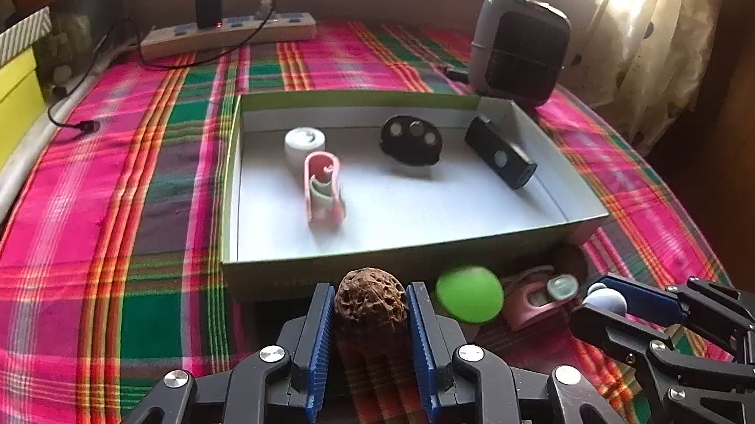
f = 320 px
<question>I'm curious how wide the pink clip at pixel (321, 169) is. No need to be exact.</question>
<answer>2 centimetres.</answer>
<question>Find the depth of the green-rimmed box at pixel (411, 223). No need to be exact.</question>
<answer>20 centimetres.</answer>
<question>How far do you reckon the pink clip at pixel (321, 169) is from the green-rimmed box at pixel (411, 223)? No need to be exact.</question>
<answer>6 centimetres.</answer>
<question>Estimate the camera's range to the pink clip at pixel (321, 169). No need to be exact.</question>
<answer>20 centimetres.</answer>
